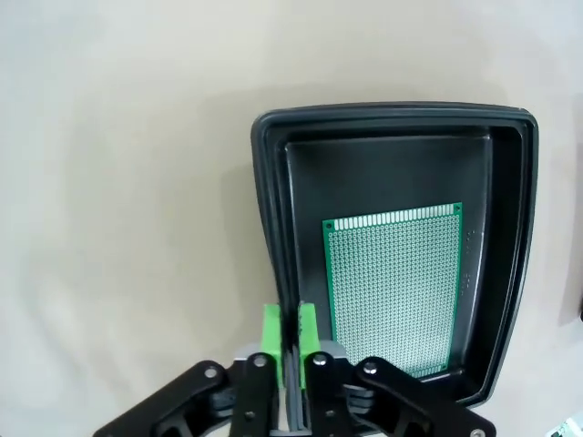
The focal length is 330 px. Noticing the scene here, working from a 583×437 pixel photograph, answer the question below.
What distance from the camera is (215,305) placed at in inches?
6.85

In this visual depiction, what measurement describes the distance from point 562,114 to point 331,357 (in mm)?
213

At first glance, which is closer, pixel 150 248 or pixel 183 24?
pixel 183 24

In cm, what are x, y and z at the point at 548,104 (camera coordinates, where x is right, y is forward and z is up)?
(16.6, 15.5, 7.7)

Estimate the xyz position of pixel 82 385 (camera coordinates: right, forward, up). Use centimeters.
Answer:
(-15.6, 18.7, -12.1)

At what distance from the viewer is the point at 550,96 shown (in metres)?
0.154

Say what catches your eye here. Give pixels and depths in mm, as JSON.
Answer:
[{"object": "BCB", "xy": [391, 286], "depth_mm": 164}, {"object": "ESD tray", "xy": [393, 111], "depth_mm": 118}]

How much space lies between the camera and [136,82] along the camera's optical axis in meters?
0.140

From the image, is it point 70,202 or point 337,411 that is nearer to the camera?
point 337,411

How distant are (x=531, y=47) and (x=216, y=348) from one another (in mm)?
272

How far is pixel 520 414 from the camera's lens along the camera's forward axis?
0.234 metres

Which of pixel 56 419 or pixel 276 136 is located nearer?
pixel 276 136

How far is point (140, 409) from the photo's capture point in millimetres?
75

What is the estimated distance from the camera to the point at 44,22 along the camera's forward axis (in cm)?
12.3

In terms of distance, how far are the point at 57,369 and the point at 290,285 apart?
0.648ft

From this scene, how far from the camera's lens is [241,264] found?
0.553 feet

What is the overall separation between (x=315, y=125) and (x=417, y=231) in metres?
0.077

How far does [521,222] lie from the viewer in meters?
0.133
